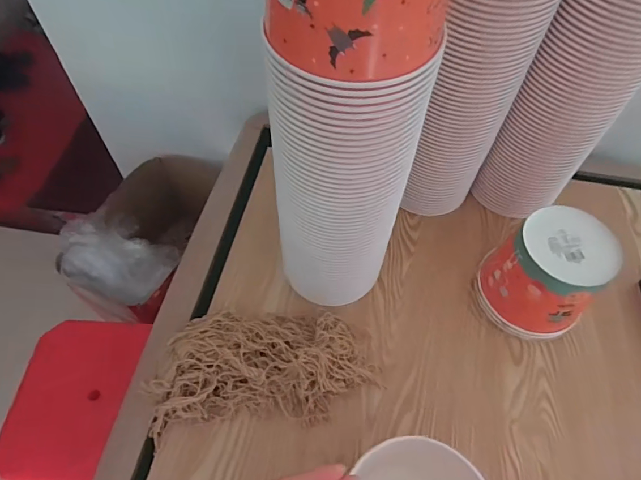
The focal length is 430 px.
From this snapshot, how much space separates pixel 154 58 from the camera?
3.486ft

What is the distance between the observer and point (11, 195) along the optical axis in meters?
1.81

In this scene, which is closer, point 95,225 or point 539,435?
point 539,435

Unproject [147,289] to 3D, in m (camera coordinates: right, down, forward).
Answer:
(-0.392, 0.112, 0.979)

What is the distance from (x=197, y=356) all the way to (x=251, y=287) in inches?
6.11

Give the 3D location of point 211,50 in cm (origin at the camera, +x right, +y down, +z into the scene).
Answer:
(-28.0, -48.6, 110.9)

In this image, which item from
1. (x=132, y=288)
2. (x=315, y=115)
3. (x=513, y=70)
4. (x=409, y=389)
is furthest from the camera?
(x=132, y=288)

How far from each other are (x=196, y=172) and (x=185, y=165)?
0.03m

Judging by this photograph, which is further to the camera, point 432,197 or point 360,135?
point 432,197

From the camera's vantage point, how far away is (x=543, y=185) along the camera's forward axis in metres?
0.72

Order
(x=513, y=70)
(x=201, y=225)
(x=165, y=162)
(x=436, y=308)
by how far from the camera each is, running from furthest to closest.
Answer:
(x=165, y=162)
(x=201, y=225)
(x=436, y=308)
(x=513, y=70)

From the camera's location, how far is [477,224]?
0.80m

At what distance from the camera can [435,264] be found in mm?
744

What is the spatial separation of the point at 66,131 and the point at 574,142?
6.901ft

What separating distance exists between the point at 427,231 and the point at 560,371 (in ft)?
0.99

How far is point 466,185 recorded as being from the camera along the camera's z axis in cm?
77.0

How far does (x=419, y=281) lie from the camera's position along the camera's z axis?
727 mm

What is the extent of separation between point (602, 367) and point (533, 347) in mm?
102

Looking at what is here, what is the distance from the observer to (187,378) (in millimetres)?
587

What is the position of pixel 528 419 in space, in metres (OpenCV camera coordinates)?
(0.296, 0.255, 0.614)

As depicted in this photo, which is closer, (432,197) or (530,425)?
(530,425)

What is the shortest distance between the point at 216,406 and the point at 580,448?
0.51 metres

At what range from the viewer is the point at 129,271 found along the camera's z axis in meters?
0.98
